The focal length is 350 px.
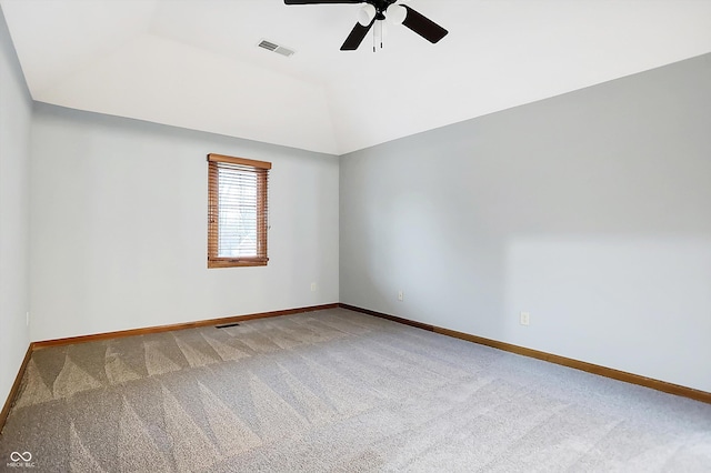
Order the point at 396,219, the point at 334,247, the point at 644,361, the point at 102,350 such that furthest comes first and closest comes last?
the point at 334,247
the point at 396,219
the point at 102,350
the point at 644,361

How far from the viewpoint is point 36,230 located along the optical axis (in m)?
3.40

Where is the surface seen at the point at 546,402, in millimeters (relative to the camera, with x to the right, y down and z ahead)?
(1329, 1159, 2422)

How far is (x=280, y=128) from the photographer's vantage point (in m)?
4.74

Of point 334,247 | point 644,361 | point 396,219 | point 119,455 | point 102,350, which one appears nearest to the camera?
point 119,455

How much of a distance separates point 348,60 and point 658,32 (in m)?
2.57

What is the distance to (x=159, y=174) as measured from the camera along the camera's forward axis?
409 centimetres

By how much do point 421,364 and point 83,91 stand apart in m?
4.23

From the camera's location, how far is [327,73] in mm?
4023

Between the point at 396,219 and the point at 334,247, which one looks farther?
the point at 334,247

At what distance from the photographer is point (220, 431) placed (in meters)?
2.02

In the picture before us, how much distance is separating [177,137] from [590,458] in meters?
4.78

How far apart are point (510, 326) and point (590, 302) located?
30.4 inches

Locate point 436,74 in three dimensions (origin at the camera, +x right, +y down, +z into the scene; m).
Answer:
(0.82, -1.65, 3.54)

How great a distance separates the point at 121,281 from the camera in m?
3.86

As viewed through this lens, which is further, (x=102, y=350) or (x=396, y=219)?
(x=396, y=219)

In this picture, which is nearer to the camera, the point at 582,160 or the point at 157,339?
the point at 582,160

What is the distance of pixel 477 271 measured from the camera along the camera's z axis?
149 inches

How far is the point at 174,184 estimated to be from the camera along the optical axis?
4.19 m

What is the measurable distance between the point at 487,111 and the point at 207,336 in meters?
3.93

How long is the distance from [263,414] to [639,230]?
3.10 metres

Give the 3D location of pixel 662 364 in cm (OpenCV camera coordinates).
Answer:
(232, 97, 262)

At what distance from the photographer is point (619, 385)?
2703 millimetres
